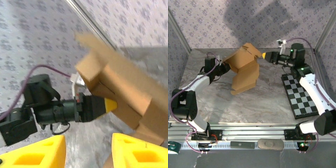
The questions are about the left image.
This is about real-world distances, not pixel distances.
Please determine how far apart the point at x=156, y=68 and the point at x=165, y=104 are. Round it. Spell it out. Forty-seven centimetres
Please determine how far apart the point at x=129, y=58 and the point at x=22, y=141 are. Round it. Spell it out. Sixty-four centimetres
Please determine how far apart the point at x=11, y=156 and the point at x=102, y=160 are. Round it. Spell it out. Fifty-one centimetres
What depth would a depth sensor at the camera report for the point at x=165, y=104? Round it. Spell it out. Seventeen centimetres
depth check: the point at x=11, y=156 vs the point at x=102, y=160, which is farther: The point at x=102, y=160
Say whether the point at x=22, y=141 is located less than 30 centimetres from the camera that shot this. No
